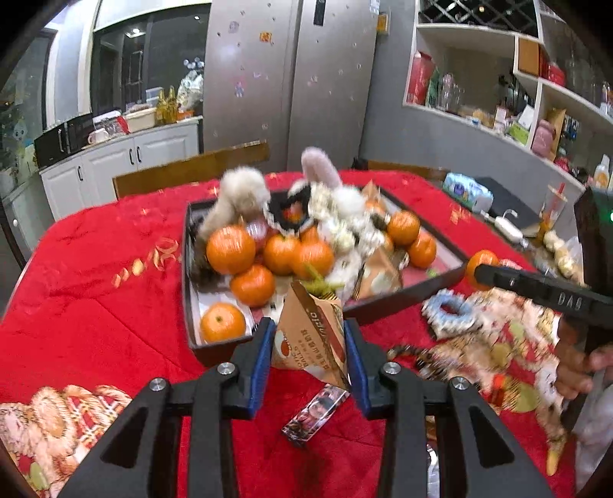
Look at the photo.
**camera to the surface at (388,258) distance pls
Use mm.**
217

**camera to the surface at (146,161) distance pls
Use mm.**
1154

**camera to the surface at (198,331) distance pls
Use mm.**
161

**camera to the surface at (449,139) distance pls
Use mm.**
786

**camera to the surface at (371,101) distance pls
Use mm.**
1117

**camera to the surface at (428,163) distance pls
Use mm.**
935

